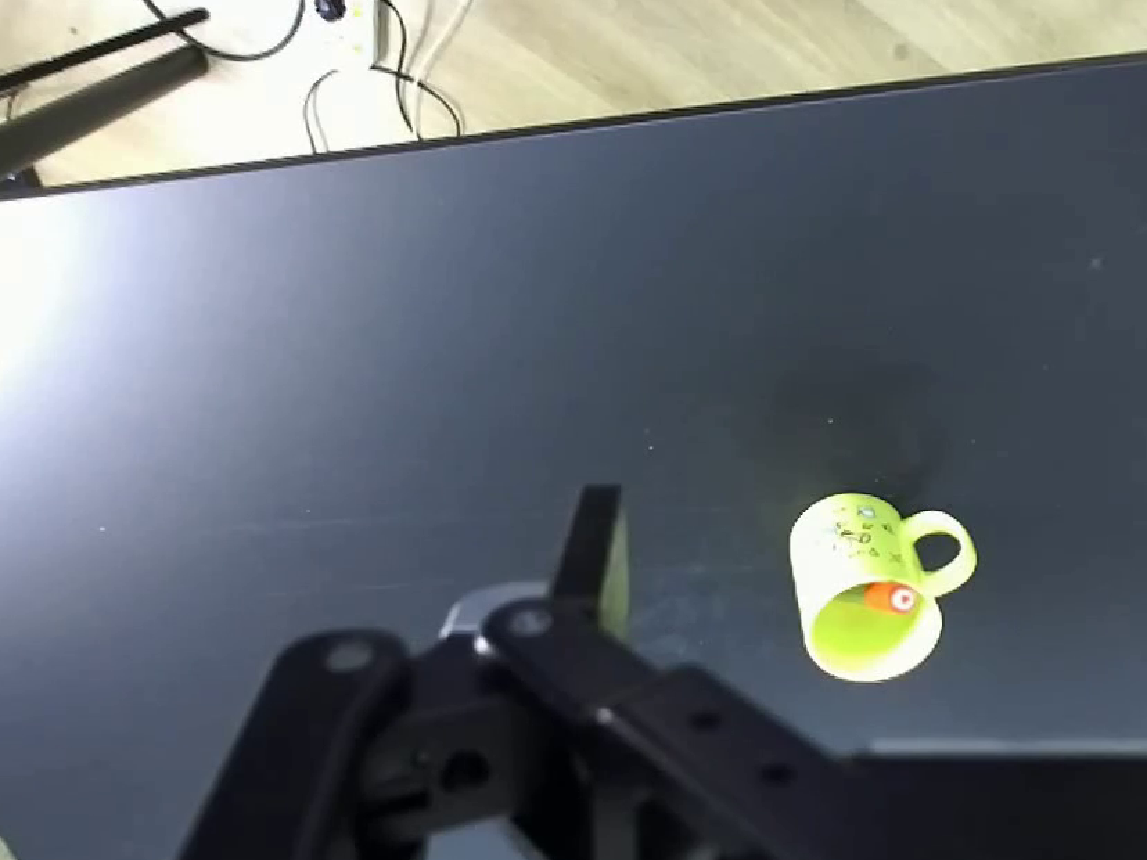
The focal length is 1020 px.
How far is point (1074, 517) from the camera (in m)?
0.729
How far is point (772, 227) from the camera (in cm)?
61.2
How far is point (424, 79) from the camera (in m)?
1.300
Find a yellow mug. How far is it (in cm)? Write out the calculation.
Pixel: (884, 589)
Opposite edges: (851, 681), (893, 507)
Span in the image = √((893 - 851)² + (681 - 507)²) = 179 px
Physical span ≈ 11.9 cm
Depth = focal length · physical span / span in the image = 1020 · 11.9 / 179 = 67.8 cm
